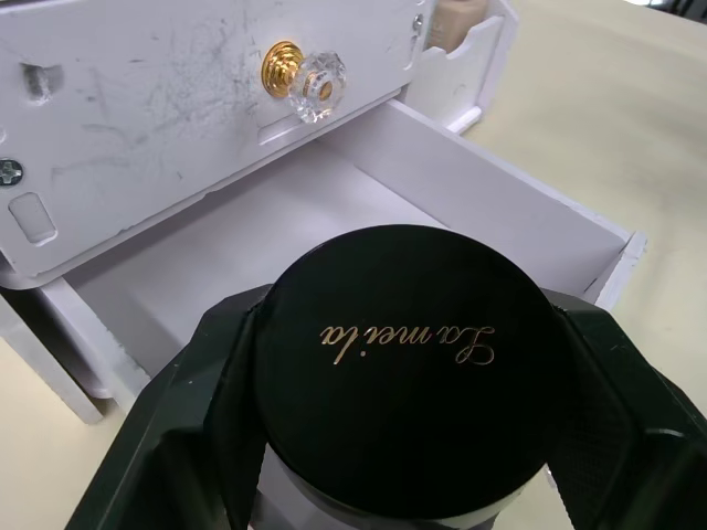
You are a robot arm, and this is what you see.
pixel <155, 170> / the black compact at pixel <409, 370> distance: 8 centimetres.
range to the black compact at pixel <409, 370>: 7 centimetres.
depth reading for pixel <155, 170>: 11 centimetres.
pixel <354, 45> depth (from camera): 15 centimetres.
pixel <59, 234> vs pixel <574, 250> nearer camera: Pixel <59, 234>.
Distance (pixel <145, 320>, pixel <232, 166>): 6 centimetres.
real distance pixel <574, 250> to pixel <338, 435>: 12 centimetres.
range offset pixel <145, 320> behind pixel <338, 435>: 8 centimetres.
